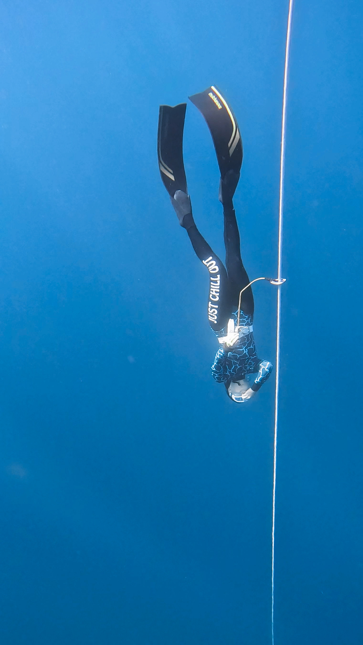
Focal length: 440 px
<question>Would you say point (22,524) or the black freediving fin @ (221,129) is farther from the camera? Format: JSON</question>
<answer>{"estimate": "point (22,524)"}</answer>
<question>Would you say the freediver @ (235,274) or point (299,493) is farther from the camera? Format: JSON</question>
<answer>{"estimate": "point (299,493)"}</answer>
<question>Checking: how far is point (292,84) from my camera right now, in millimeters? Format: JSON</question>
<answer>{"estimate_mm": 2954}</answer>
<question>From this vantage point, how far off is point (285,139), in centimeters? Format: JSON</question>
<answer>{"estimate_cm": 307.0}</answer>
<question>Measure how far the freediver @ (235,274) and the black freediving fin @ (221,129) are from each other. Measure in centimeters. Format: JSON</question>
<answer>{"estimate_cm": 93.7}</answer>
